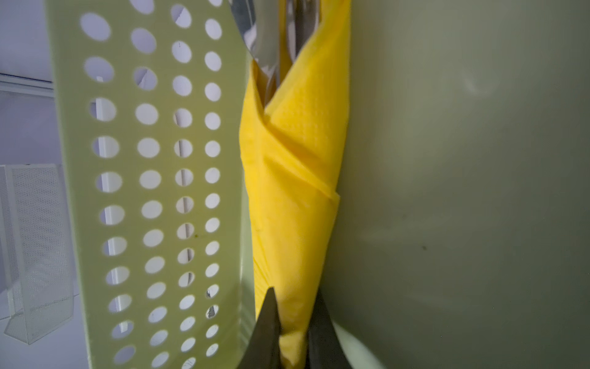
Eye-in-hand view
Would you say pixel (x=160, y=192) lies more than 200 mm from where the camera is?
No.

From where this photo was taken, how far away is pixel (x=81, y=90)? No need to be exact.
Roughly 8 cm.

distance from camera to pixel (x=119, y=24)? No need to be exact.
Roughly 8 cm.

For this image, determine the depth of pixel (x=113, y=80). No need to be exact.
Roughly 8 cm.

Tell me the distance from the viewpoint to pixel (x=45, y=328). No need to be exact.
Roughly 42 cm.

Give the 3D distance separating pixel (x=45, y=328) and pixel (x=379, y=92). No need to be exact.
Roughly 72 cm.

